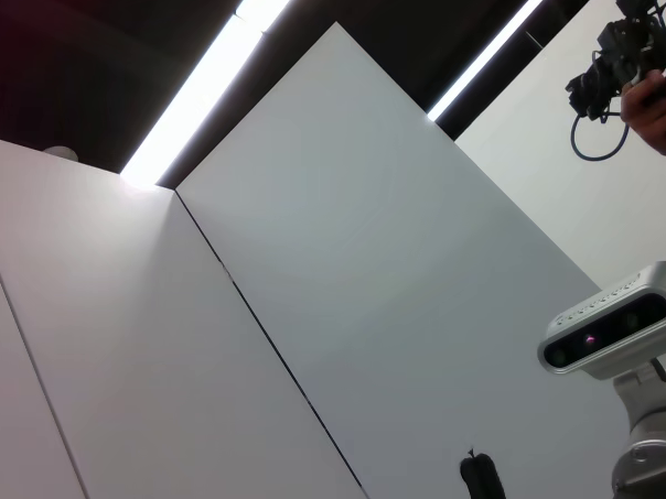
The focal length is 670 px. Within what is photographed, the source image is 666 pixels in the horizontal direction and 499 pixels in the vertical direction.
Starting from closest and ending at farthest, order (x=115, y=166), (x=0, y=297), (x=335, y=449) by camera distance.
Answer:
(x=0, y=297) < (x=335, y=449) < (x=115, y=166)

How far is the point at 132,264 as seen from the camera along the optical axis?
92.4 cm

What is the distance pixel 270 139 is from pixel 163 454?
1.911 feet

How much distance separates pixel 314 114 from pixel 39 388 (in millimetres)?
617

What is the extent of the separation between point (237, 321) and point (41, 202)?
0.319 m

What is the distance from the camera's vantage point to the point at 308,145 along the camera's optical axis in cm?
108.3

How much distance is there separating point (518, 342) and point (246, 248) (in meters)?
0.464

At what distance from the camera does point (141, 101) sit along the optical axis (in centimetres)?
270.8

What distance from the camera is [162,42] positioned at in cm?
255.6

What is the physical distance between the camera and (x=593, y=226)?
164.4cm

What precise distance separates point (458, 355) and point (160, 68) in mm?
2115

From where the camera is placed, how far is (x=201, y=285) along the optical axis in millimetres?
1012

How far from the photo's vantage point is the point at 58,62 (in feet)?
7.875

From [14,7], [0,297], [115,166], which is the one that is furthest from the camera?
[115,166]

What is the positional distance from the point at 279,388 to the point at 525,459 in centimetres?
34.2

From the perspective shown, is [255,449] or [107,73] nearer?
[255,449]

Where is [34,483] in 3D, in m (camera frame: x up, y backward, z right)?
(-0.201, -0.579, -0.256)

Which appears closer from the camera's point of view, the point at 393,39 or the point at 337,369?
the point at 337,369

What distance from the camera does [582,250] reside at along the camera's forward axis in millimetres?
1645

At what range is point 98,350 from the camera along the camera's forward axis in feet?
2.466

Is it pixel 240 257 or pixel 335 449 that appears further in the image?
pixel 240 257

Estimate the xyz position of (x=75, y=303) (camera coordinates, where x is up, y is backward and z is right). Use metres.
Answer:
(-0.063, -0.783, -0.299)

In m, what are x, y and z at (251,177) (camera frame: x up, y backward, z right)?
(0.120, -1.125, -0.136)
